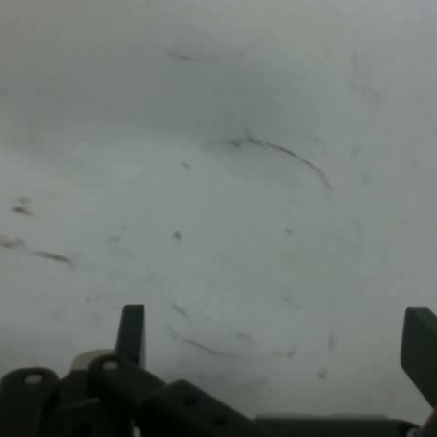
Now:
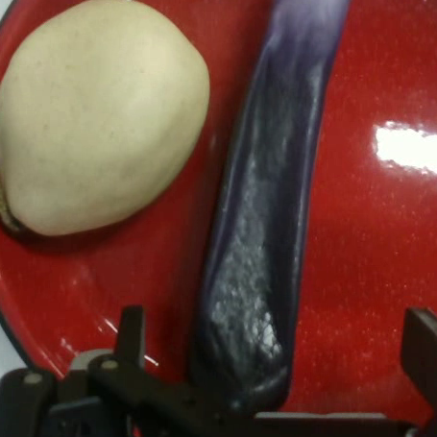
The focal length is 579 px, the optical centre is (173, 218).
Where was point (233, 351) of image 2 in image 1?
out of view
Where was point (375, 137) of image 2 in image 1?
out of view
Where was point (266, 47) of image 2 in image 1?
out of view
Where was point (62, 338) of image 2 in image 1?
out of view
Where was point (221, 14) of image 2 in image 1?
out of view
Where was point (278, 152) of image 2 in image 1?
out of view
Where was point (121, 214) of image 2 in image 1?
out of view
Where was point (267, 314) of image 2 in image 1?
out of view
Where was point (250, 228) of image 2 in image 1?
out of view
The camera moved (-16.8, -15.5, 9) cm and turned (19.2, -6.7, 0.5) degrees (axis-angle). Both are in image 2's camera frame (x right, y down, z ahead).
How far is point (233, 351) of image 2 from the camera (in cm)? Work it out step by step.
In image 1: out of view, so can't triangulate
Depth by eye ≈ 19.5 cm
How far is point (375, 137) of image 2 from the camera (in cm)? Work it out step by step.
In image 1: out of view, so can't triangulate
Depth by eye ≈ 24.1 cm
